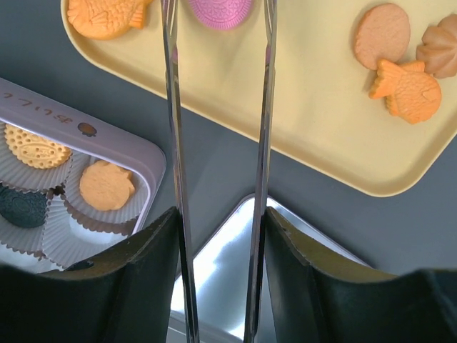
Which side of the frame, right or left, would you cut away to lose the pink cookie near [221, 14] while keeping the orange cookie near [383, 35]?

left

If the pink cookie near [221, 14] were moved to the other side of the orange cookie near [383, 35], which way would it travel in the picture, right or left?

right

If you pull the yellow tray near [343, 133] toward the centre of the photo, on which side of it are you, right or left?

left

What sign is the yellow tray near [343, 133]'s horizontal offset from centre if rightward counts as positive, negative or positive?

positive

